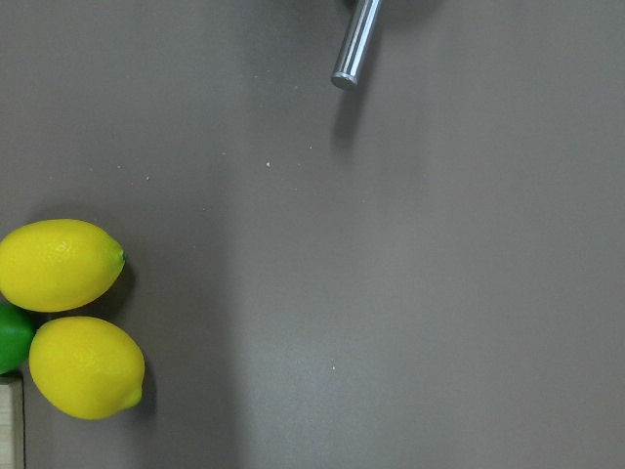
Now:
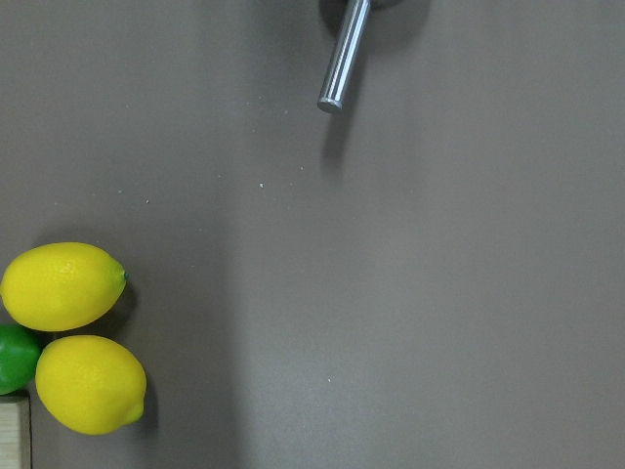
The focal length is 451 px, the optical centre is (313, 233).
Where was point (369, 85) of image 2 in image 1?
[384, 61]
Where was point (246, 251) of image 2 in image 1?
[251, 233]
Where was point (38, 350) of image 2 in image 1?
[32, 331]
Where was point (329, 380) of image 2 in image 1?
[333, 368]
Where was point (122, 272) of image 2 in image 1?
[121, 252]
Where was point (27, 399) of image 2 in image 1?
[20, 380]
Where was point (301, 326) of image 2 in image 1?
[306, 312]
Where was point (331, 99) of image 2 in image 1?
[346, 74]
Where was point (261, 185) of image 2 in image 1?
[267, 164]
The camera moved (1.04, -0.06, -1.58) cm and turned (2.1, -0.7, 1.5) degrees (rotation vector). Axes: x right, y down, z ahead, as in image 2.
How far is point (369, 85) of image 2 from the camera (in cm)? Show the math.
Match in image 1: (384, 61)
Lens distortion: small
Without the rotation = (384, 61) rotated by (-2.1, 0.7, -1.5) degrees = (384, 78)
Parallax in x = 384 - 369 = 15 px
Pixels from centre = 384 - 313 = 71 px
Depth = (focal length * move right - pixels from centre * move ahead) / parallax = (451 * 1.04 - 71 * (-1.58)) / 15 = (469.04 - (-112.18)) / 15 = 581.22 / 15 = 38.7 cm
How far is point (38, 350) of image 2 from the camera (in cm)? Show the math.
Match in image 1: (32, 331)
Lens distortion: small
Without the rotation = (32, 331) rotated by (-2.1, 0.7, -1.5) degrees = (40, 355)
Parallax in y = 355 - 350 = 5 px, too small to triangulate
Depth by eye ~ 35.2 cm
